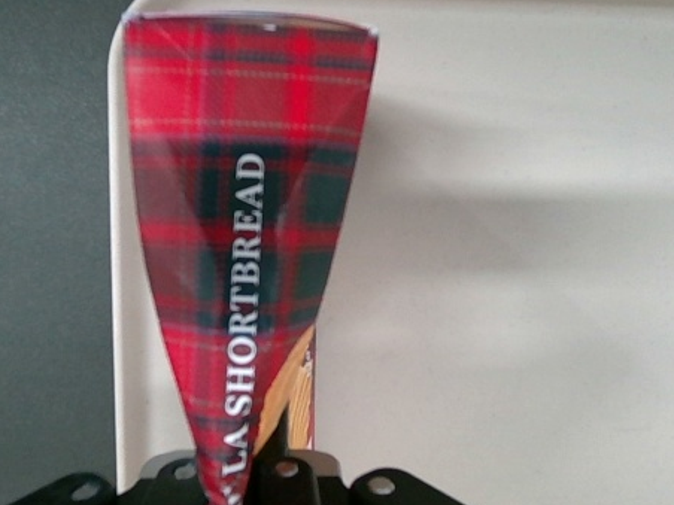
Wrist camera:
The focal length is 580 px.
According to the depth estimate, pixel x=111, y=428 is 21.7 centimetres from the camera.
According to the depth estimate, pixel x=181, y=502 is 10.5 centimetres from the camera.
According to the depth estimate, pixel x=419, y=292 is 22.2 centimetres from the camera.
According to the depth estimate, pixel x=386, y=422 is 22.8 centimetres from the camera.
